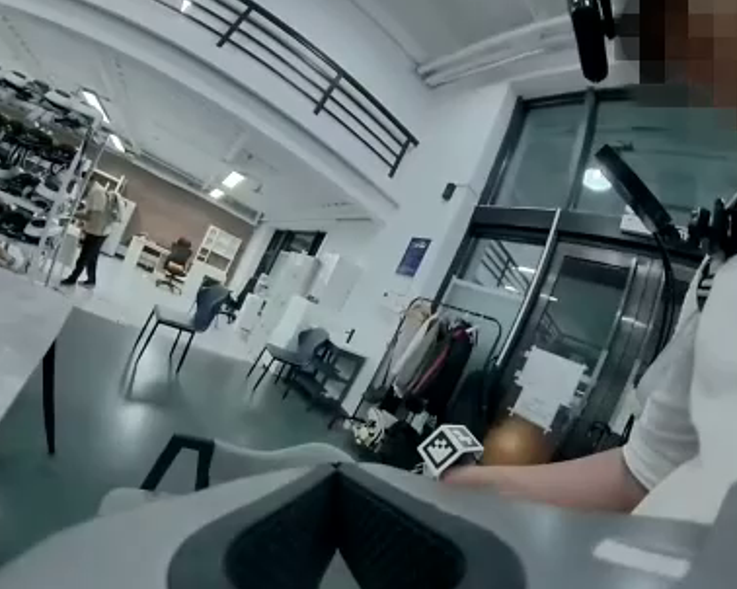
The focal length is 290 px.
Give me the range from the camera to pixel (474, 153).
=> The depth is 316.0 cm.
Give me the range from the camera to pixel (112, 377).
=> The depth is 150.6 cm.
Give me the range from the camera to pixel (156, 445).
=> The depth is 122.2 cm.
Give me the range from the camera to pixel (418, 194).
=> The depth is 356.9 cm.
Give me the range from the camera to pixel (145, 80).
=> The depth is 247.5 cm.
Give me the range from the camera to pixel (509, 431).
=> The depth is 208.7 cm.
